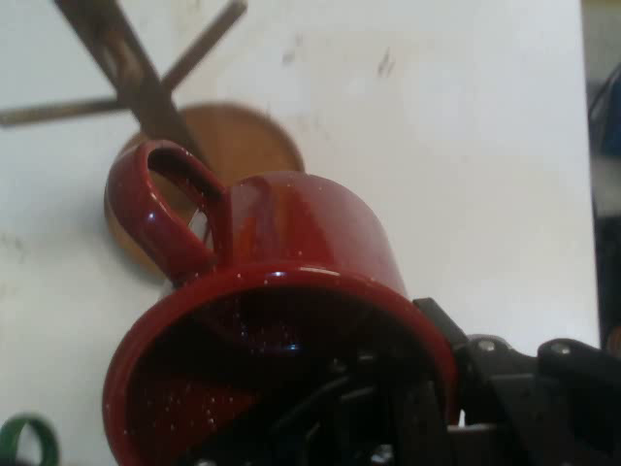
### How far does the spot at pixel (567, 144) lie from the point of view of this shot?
around 0.442 m

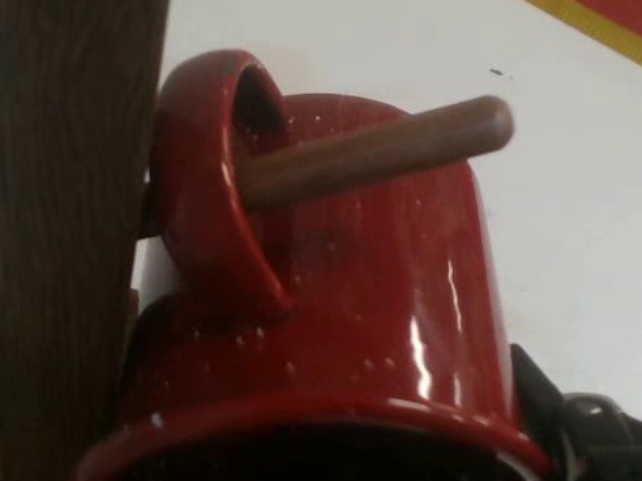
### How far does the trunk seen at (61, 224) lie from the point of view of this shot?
around 0.120 m

